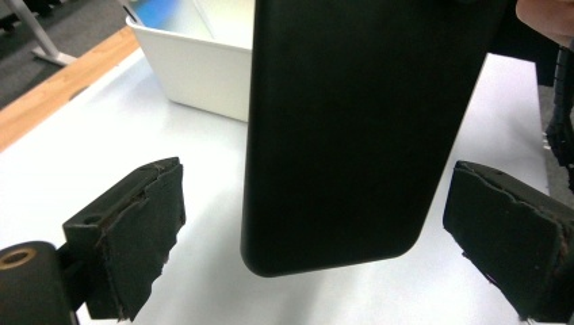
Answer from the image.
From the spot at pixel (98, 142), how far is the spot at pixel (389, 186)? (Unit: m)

0.306 meters

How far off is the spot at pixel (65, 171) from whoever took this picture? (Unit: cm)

27.8 centimeters

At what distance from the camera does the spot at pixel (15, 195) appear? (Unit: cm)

26.2 centimeters

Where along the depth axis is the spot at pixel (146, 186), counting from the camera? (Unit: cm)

9.0 centimeters

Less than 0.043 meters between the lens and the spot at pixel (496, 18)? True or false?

false

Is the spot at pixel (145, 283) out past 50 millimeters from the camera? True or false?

true

